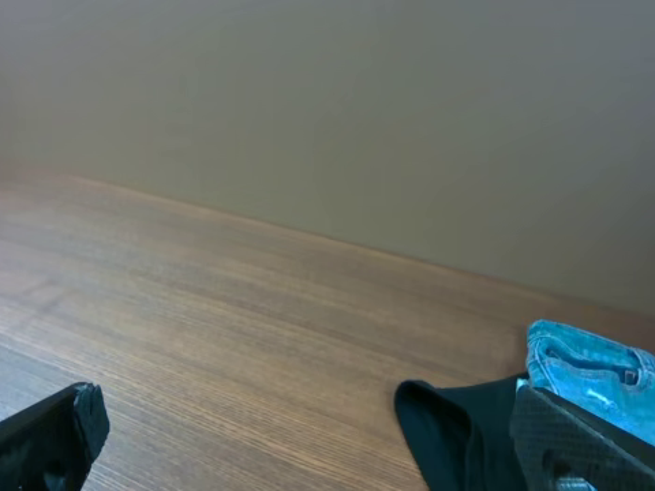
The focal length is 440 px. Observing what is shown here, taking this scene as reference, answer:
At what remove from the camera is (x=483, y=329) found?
491 millimetres

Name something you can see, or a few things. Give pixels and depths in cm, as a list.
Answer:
- plain beige wall [285, 111]: 60.9 cm

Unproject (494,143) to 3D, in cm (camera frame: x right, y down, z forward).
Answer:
(20.4, -12.4, 54.7)

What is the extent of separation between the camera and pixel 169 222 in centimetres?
63.5

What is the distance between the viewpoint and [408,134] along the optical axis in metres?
0.572

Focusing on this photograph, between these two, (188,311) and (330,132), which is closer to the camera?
(188,311)

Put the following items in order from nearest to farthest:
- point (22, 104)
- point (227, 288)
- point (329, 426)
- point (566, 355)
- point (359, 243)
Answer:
point (329, 426) < point (566, 355) < point (227, 288) < point (359, 243) < point (22, 104)

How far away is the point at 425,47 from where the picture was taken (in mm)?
530

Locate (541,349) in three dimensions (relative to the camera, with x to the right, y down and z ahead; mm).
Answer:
(198, 97, 418)

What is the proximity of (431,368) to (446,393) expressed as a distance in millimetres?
44

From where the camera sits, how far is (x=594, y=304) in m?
0.582

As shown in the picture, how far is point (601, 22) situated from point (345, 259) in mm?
388

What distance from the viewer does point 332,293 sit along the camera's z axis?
1.693ft

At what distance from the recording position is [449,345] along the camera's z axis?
0.454m

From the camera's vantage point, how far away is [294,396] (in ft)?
1.177

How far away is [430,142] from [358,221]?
0.148 metres
